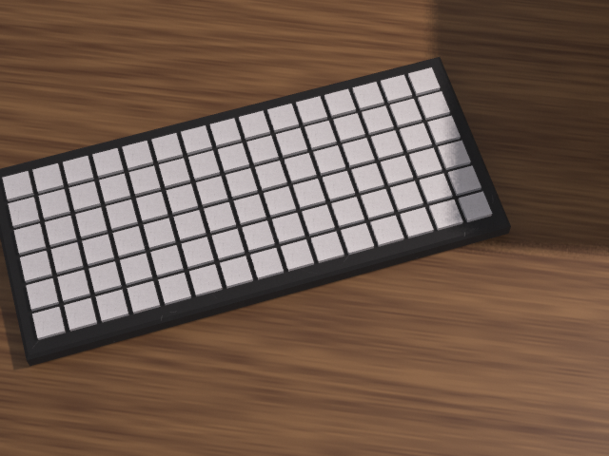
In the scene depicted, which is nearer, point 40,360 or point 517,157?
point 40,360

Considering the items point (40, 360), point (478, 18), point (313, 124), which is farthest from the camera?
point (478, 18)

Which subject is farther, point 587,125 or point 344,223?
point 587,125

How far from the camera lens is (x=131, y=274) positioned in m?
0.722

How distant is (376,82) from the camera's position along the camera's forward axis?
782 mm

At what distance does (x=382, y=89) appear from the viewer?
783 mm

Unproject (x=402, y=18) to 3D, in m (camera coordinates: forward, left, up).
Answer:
(0.824, -0.066, 0.143)

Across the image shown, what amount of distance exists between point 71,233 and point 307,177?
0.487ft

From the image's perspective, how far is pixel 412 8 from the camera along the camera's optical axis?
0.828 m

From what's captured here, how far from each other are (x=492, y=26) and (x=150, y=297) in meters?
0.301

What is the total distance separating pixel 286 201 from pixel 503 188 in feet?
0.457

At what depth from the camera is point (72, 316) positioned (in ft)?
2.330

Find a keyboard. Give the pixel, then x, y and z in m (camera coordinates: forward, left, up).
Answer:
[241,208], at (0.742, 0.039, 0.012)

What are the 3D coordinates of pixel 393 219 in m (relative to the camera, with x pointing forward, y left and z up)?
(0.738, -0.054, 0.005)

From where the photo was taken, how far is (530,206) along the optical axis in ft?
2.499

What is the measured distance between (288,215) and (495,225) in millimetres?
126

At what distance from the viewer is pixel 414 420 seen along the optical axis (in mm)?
701

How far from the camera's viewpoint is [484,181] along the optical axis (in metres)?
0.753
